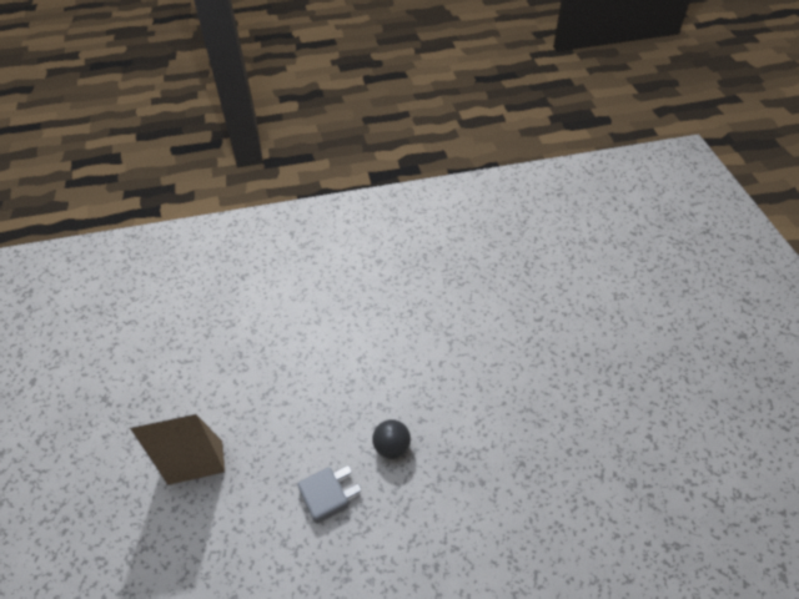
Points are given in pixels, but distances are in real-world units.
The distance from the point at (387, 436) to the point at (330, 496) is 8cm.
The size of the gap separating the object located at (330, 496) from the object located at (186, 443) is 8cm.
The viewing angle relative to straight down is 39°.
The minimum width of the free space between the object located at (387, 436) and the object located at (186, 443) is 15cm.
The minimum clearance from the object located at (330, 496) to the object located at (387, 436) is 3cm.
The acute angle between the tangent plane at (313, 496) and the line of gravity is 89°.
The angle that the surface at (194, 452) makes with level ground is 90°.
